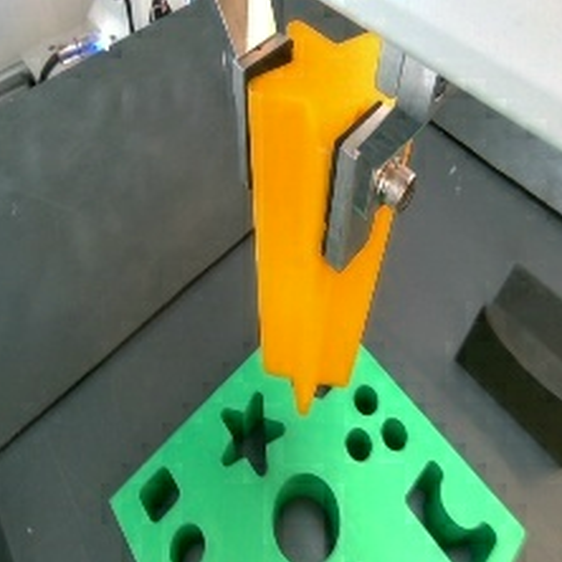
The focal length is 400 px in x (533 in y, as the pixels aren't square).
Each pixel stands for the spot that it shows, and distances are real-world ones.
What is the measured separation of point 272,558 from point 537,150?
0.560 m

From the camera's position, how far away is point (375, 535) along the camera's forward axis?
0.991 feet

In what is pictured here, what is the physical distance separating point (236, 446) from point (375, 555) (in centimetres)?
14.3

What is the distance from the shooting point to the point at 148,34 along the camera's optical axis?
0.431 metres

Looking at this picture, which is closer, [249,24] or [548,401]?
[249,24]

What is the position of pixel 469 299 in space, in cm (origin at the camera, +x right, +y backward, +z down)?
(22.0, -46.4, 1.7)

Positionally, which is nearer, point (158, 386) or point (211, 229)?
point (158, 386)

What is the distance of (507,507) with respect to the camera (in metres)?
0.358

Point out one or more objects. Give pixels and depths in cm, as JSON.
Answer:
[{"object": "green block", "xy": [148, 497], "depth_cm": 33.2}]

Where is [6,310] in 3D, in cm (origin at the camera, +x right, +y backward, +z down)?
(-26.3, -37.2, 2.1)

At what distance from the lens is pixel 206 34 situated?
0.463 metres

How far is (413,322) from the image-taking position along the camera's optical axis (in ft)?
1.477

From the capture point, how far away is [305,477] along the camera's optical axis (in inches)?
13.00

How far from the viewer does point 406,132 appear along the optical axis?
110 mm

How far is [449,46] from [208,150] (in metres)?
0.422

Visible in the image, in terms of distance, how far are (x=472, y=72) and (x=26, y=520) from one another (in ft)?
1.418

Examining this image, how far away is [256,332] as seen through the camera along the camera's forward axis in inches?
17.52

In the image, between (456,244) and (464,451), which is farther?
(456,244)
